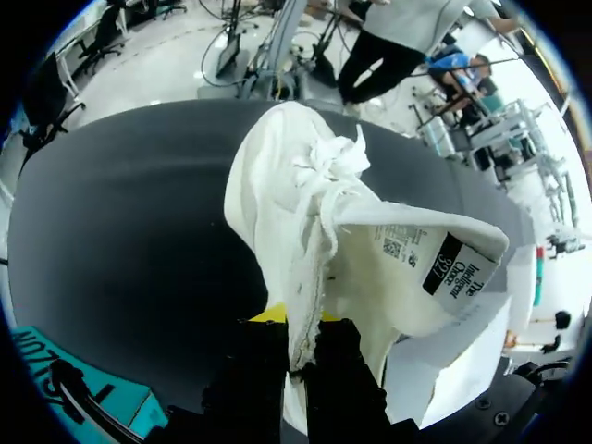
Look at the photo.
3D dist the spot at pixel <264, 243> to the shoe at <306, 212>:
50 mm
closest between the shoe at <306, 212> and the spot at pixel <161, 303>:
the shoe at <306, 212>
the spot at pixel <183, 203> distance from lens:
190 mm
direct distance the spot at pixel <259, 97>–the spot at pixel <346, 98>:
621 mm
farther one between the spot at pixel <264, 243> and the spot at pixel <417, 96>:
the spot at pixel <417, 96>
